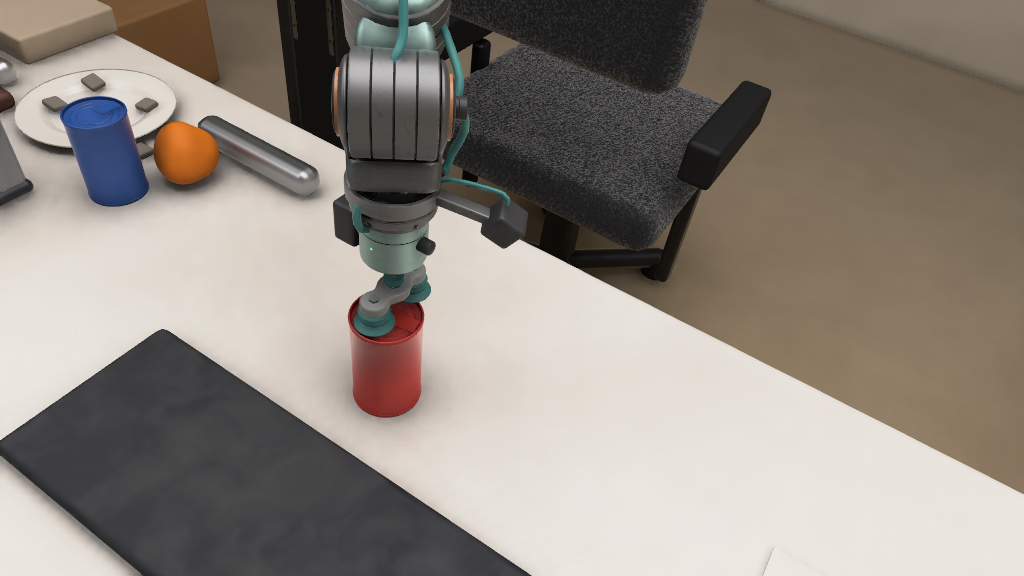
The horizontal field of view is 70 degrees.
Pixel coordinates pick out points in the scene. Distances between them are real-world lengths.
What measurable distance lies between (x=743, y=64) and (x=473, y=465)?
257.7cm

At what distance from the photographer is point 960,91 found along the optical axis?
9.360ft

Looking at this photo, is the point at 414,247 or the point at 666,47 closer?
the point at 414,247

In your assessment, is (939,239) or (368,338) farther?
(939,239)

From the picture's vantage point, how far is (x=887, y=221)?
218.4 centimetres

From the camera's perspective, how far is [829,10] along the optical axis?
312.9 cm

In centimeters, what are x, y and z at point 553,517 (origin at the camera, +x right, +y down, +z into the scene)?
(3.4, 18.7, 59.7)

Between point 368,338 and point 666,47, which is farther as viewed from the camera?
point 666,47

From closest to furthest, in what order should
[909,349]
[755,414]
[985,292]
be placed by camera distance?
[755,414] < [909,349] < [985,292]

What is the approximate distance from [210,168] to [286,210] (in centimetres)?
9.9

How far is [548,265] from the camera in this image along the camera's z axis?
811mm

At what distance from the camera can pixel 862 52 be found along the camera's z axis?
3006mm

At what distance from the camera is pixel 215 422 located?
0.604 meters

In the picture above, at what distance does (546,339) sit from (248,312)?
0.962 ft

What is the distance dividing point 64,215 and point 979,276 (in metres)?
2.186

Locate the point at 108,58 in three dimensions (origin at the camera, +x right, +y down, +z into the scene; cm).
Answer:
(-55.5, -31.6, 100.9)

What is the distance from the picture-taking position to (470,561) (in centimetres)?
54.5

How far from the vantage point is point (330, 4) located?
1.304 metres

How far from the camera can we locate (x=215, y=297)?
0.724 m

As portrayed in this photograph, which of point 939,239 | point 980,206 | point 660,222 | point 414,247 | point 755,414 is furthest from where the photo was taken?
point 980,206

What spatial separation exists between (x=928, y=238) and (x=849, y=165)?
0.366 metres

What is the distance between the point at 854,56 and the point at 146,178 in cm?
291.6

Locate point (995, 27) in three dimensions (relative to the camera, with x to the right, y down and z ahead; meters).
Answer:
(1.875, -1.010, 2.844)
